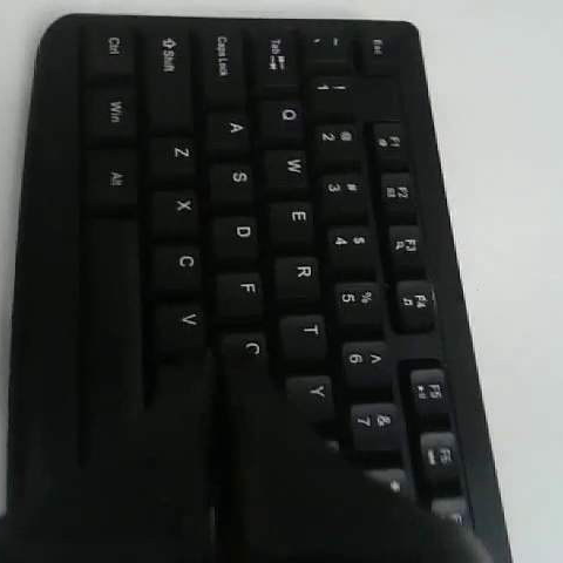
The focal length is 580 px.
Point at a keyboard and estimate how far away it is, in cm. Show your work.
Position in the image: (233, 190)
Endpoints: (15, 280), (461, 291)
Size in pixels = sqrt((461 - 15)**2 + (291 - 280)**2) = 446 px
Physical size ~ 14.4 cm
Distance from the camera = focal length * physical size / size in pixels = 580 * 14.4 / 446 = 18.7 cm
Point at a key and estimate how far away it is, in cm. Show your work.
Position in the image: (167, 49)
Endpoints: (147, 84), (191, 81)
Size in pixels = sqrt((191 - 147)**2 + (84 - 81)**2) = 44 px
Physical size ~ 1.5 cm
Distance from the camera = focal length * physical size / size in pixels = 580 * 1.5 / 44 = 19.8 cm
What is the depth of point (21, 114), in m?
0.203
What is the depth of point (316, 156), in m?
0.196
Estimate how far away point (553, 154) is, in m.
0.237
